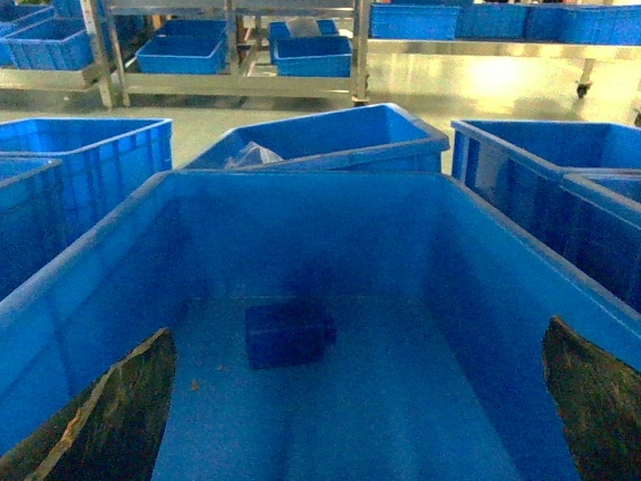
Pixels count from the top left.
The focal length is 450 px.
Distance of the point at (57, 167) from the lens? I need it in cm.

Roughly 53.7 cm from the viewpoint.

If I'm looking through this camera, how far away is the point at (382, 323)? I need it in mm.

Roughly 487 mm from the viewpoint.

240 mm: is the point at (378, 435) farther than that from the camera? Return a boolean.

true

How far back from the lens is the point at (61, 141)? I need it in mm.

That's 951 mm.

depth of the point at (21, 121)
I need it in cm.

91.6 cm from the camera.

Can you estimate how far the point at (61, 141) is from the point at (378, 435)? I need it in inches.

Just about 36.1 in.

